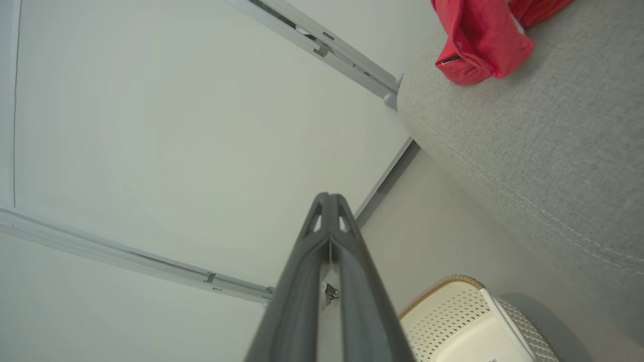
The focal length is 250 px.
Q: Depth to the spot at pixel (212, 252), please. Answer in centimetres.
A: 100.9
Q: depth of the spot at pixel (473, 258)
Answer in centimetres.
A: 56.0
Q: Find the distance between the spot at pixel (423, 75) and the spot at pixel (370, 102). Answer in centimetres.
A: 40.4
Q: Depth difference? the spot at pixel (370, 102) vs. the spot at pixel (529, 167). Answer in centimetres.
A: 59.1
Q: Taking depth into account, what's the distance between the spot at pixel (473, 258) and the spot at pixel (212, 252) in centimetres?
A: 92.1
